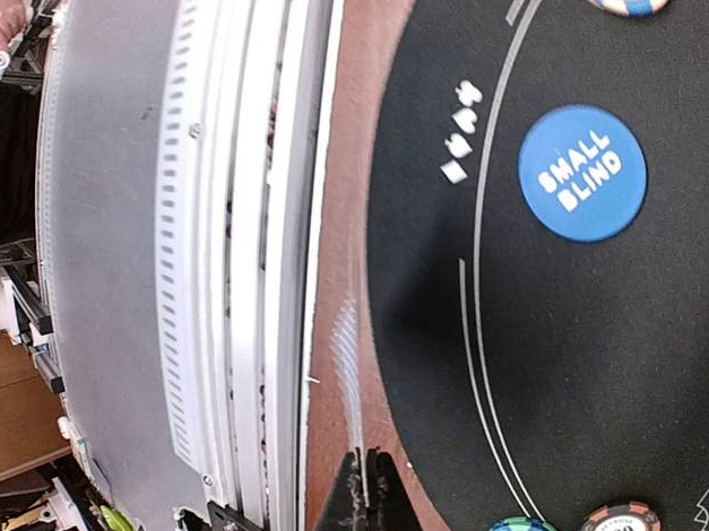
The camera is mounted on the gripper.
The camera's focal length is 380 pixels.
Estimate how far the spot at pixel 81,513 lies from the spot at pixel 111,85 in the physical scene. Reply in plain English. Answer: Measured in 3D, the distance from the spot at pixel 111,85 to the spot at pixel 81,513 is 1.072 m.
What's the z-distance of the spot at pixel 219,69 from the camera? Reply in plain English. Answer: In camera coordinates, the spot at pixel 219,69 has a depth of 0.206 m.
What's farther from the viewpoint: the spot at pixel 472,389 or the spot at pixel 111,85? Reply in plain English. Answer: Of the spot at pixel 472,389 and the spot at pixel 111,85, the one with the larger depth is the spot at pixel 111,85.
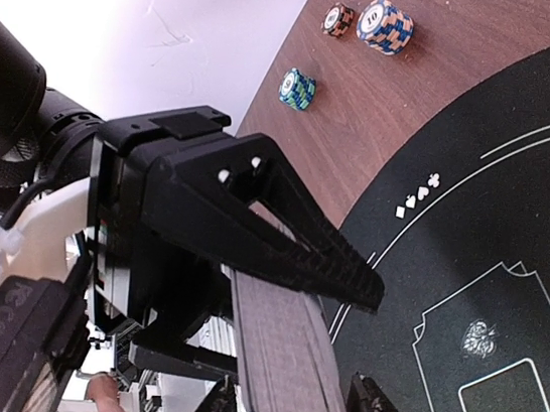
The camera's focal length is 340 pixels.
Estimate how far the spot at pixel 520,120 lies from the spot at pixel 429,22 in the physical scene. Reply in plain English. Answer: Measured in 3D, the distance from the spot at pixel 429,22 to the spot at pixel 520,120 is 0.120 m.
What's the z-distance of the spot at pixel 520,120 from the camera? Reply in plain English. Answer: In camera coordinates, the spot at pixel 520,120 has a depth of 0.146 m.
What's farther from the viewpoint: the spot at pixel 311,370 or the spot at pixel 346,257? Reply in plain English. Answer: Of the spot at pixel 311,370 and the spot at pixel 346,257, the one with the larger depth is the spot at pixel 346,257.
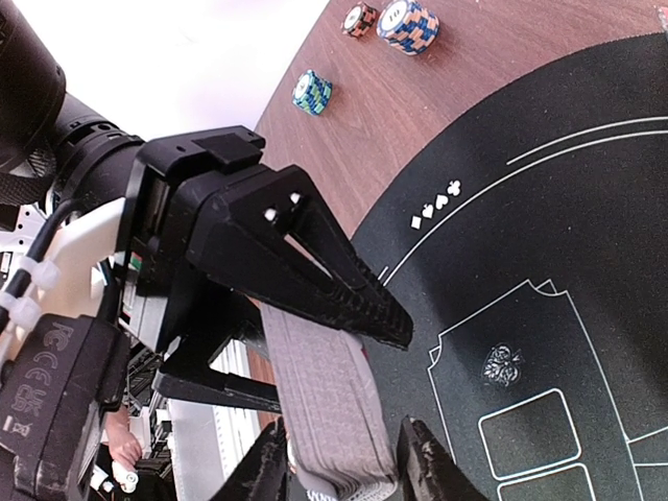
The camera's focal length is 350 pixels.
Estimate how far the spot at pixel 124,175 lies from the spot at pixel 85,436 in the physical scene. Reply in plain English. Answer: Measured in 3D, the distance from the spot at pixel 85,436 to the spot at pixel 124,175 is 0.091 m.
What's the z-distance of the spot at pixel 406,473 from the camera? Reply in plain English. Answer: In camera coordinates, the spot at pixel 406,473 has a depth of 0.081 m.
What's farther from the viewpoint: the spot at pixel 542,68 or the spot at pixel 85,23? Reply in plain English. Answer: Of the spot at pixel 542,68 and the spot at pixel 85,23, the one with the larger depth is the spot at pixel 85,23.
